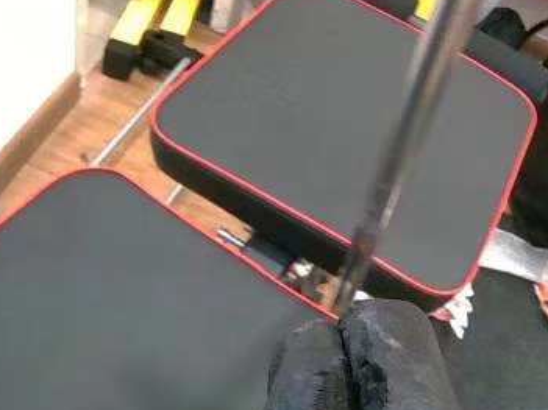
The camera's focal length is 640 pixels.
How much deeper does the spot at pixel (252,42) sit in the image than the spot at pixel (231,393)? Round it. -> 21 cm
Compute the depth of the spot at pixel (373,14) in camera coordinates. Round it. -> 63 cm
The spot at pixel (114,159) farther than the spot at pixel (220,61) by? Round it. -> 48 cm
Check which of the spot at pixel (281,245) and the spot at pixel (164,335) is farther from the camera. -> The spot at pixel (281,245)
